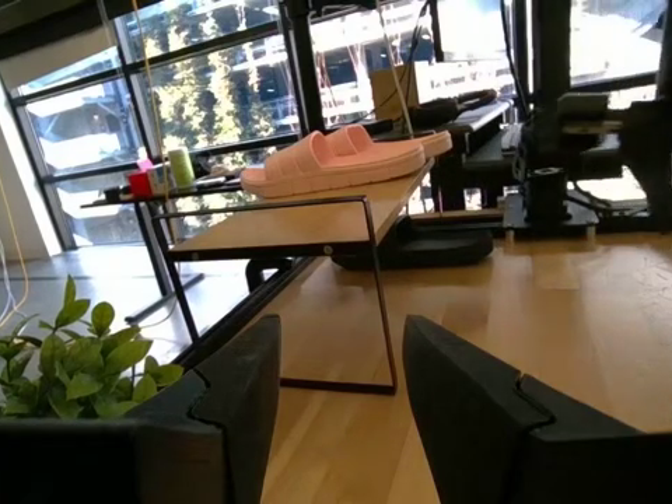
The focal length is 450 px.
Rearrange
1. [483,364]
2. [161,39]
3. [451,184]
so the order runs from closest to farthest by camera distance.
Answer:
[483,364], [451,184], [161,39]

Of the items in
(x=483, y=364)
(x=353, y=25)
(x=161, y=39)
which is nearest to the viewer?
(x=483, y=364)

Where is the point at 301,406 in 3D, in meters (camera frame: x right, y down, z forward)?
(-0.031, 0.139, 0.404)

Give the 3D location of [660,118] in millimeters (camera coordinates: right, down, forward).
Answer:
(233, -96, 342)

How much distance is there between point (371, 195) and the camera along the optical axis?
49.4 cm

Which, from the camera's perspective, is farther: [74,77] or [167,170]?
[74,77]

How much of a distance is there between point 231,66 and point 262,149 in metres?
0.62

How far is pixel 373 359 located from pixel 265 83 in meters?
3.02

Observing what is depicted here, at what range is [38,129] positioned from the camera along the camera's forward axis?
3.72 metres

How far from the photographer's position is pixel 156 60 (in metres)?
3.29

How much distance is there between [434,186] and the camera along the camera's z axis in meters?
1.09

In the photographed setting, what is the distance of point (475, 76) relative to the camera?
1.18 metres

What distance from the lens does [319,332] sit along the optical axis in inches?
20.95

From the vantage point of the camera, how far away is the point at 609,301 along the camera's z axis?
0.50 m

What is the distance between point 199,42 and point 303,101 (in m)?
2.35

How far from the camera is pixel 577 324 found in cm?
46.4

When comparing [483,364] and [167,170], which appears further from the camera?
[167,170]

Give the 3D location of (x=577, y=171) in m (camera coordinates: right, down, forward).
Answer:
(0.350, -0.117, 0.684)

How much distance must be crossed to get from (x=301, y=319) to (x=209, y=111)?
3.07 m

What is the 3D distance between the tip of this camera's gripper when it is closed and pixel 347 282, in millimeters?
558

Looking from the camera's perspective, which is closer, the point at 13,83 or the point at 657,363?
the point at 657,363

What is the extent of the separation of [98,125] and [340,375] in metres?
3.86

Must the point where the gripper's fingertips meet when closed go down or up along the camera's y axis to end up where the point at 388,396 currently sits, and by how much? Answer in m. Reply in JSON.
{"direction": "down", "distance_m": 0.107}

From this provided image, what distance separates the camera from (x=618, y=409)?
345 mm

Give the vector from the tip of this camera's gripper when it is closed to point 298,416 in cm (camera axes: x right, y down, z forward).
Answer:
(-3.5, 12.3, 28.1)

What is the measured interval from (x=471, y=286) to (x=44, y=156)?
428.9cm

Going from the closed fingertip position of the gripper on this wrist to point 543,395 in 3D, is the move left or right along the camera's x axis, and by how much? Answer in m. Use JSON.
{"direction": "right", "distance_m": 0.029}
